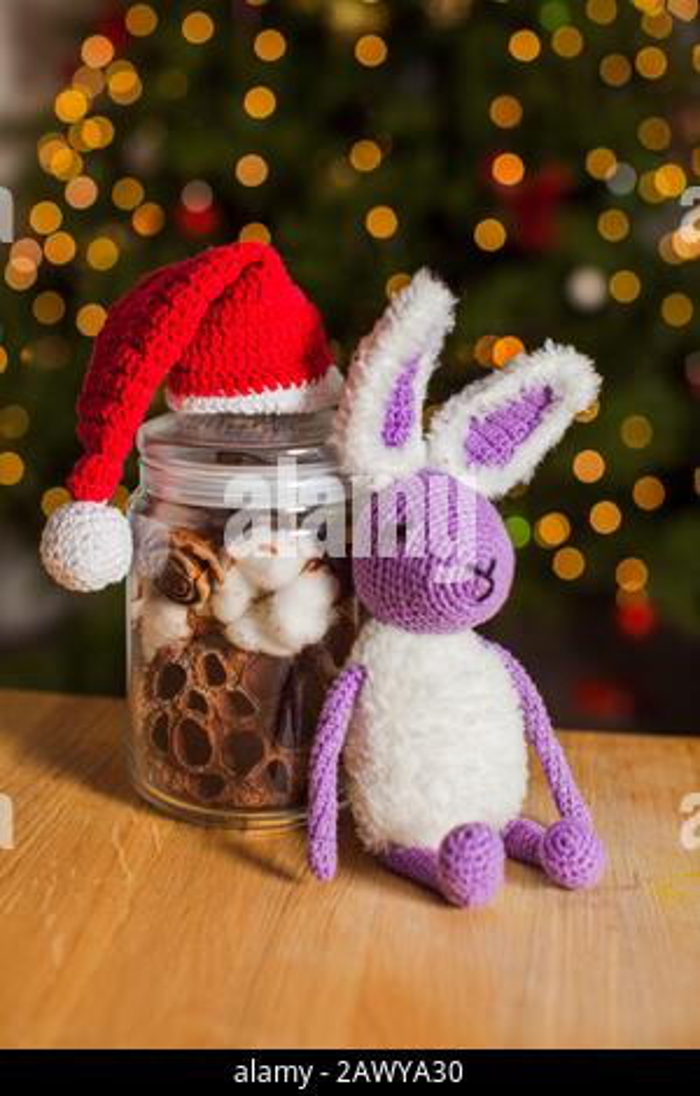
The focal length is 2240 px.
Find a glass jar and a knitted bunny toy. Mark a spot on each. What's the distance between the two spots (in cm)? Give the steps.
Glass jar: pixel (236, 612), depth ≈ 87.7 cm
Knitted bunny toy: pixel (430, 612), depth ≈ 84.3 cm
Offset in the image plane ≈ 7.5 cm
Depth offset = 87.7 - 84.3 = 3.4 cm
Total distance = √(offset in the image plane² + depth offset²) = √(7.5² + 3.4²) = 8.2 cm
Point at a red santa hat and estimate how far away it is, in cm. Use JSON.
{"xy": [201, 369], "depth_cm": 86.9}
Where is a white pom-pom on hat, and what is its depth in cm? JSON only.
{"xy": [87, 546], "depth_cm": 85.3}
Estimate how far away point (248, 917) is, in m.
0.837
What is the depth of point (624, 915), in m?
0.843
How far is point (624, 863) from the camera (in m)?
0.887
